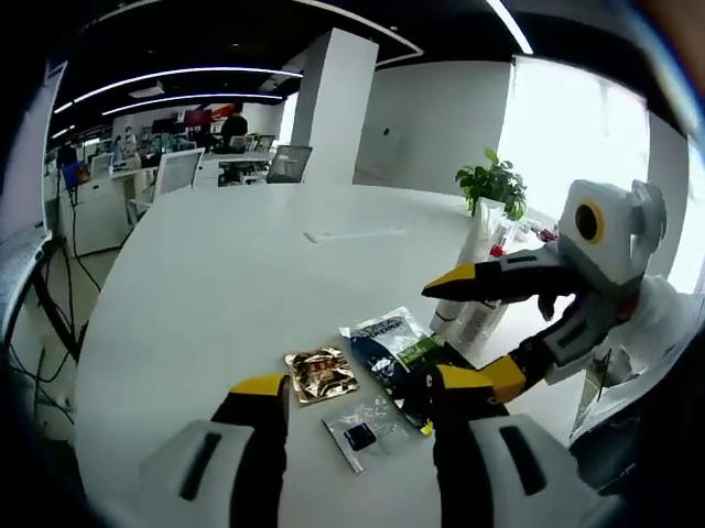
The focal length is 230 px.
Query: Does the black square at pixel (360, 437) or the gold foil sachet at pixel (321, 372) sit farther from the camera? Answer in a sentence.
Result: Ranking the black square at pixel (360, 437) and the gold foil sachet at pixel (321, 372) by depth, the farther comes out as the gold foil sachet.
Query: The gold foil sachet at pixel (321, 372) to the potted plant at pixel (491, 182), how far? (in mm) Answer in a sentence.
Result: The distance from the gold foil sachet at pixel (321, 372) to the potted plant at pixel (491, 182) is 1032 mm.
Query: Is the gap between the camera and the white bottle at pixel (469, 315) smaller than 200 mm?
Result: no
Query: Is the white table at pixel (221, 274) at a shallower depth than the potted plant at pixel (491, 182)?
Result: yes
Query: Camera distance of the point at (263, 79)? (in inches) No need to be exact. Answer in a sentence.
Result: Looking through the camera, the point at (263, 79) is about 156 in away.
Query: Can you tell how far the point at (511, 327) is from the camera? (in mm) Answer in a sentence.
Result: From the lens, the point at (511, 327) is about 325 mm away.
